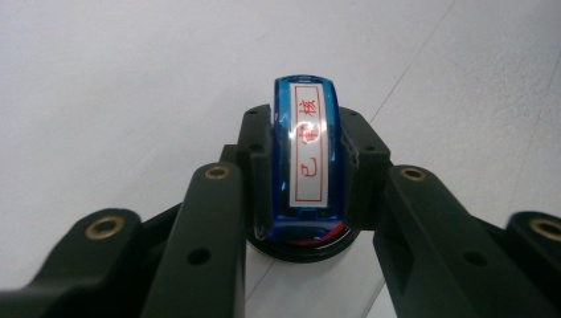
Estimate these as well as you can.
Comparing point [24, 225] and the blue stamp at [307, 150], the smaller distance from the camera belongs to the blue stamp at [307, 150].
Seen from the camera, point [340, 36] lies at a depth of 0.20m.
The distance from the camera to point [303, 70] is 0.18m.
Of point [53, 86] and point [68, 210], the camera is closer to point [68, 210].
